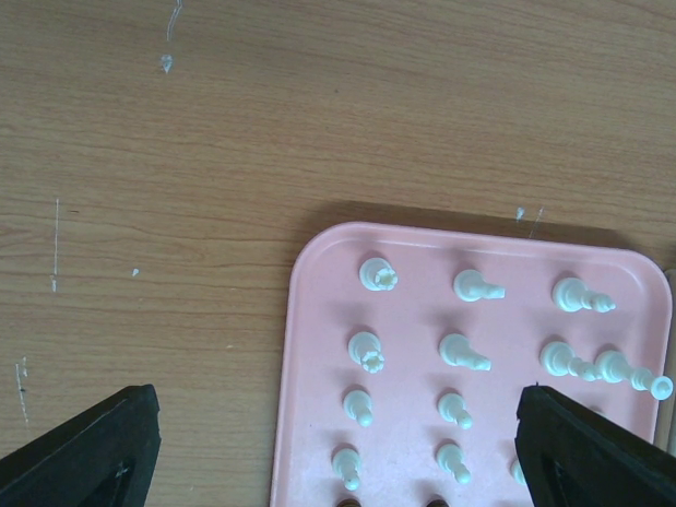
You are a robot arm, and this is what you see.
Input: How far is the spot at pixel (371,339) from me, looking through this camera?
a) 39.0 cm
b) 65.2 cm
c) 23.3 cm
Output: c
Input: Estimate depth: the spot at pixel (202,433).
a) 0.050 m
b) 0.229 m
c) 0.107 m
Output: b
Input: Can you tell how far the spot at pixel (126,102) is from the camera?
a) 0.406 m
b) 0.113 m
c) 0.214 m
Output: c
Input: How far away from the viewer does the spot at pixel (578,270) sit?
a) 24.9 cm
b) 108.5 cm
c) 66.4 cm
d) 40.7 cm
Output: a
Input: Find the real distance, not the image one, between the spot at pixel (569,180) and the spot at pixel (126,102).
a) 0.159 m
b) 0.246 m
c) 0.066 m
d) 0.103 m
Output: b
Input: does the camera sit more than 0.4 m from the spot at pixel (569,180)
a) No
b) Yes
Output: a
